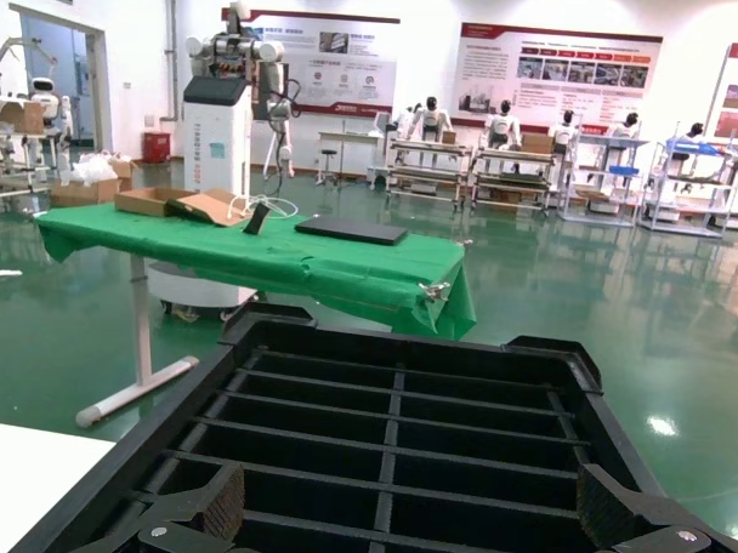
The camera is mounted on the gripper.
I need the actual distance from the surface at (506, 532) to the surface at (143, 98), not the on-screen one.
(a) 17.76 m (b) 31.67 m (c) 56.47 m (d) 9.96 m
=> (d)
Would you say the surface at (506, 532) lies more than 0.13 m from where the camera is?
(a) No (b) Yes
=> (b)
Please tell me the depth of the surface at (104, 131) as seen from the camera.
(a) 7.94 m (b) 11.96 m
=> (a)
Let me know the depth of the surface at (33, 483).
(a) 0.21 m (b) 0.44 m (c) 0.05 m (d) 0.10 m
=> (b)
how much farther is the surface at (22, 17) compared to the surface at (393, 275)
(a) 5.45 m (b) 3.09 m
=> (a)
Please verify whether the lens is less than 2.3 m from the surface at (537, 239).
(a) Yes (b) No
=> (b)
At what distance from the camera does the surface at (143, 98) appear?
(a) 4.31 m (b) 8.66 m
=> (b)
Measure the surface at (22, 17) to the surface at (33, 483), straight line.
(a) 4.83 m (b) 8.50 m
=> (b)
